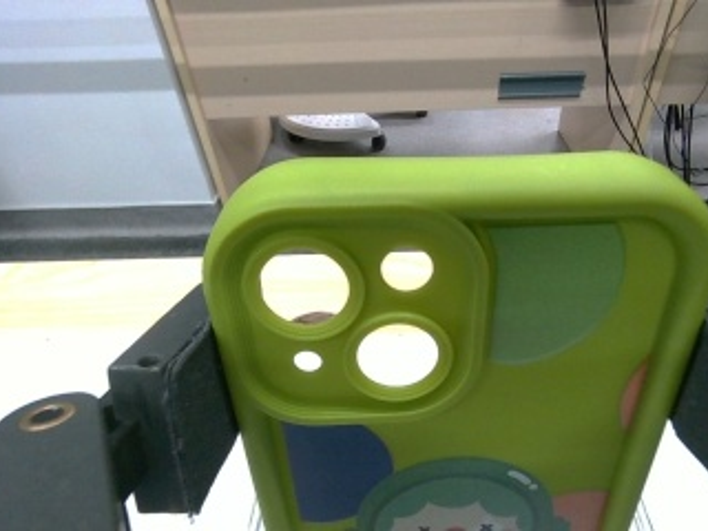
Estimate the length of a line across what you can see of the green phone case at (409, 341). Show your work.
True size ≈ 7.5 cm
Edge pixels: (217, 341), (693, 341)
Apparent size = 693 - 217 = 476 px
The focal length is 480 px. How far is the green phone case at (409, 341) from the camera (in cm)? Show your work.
Depth = focal length · true size / apparent size = 480 · 7.5 / 476 = 7.6 cm
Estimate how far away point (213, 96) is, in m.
1.251
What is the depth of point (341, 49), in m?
1.166
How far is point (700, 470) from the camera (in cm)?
20.1
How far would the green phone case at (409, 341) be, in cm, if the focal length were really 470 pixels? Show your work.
Depth = focal length · true size / apparent size = 470 · 7.5 / 476 = 7.4 cm
